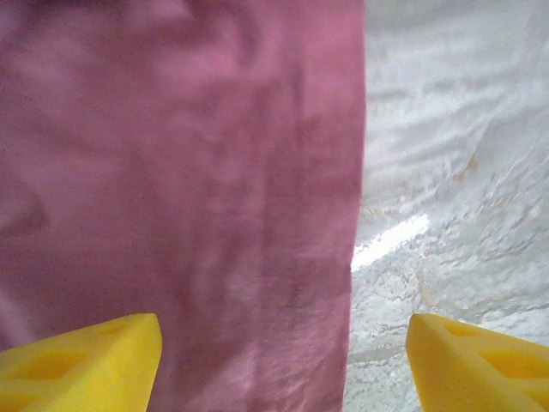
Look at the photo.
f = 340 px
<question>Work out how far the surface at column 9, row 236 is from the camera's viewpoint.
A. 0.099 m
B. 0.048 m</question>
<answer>A.</answer>
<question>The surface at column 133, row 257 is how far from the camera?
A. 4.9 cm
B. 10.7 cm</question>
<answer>B.</answer>
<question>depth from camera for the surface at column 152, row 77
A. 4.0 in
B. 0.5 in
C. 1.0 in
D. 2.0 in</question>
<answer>A.</answer>
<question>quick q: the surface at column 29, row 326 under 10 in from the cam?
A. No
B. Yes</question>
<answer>B.</answer>
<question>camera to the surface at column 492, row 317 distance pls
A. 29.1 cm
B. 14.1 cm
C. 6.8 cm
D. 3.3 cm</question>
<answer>B.</answer>
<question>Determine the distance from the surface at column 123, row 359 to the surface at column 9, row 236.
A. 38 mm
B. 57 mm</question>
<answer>B.</answer>
